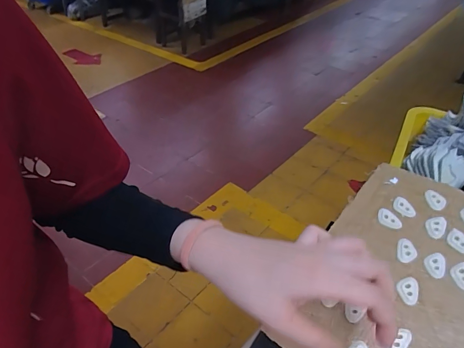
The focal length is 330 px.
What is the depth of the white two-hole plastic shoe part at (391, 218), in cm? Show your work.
Opposite edges: (378, 210), (401, 228)
Actual span: about 3.0 cm
Apparent span = sqrt((401 - 378)^2 + (228 - 210)^2) = 29 px
Depth = focal length * actual span / apparent span = 330 * 3.0 / 29 = 34.1 cm
